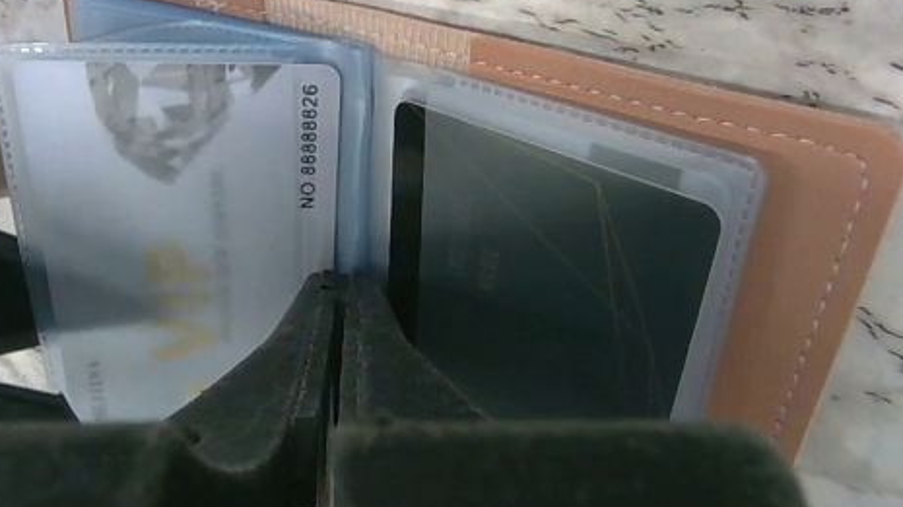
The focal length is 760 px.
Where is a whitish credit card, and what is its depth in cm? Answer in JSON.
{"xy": [173, 183], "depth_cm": 13.3}
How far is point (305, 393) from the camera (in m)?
0.088
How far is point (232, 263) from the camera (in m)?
0.141
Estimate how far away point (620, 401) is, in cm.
11.3
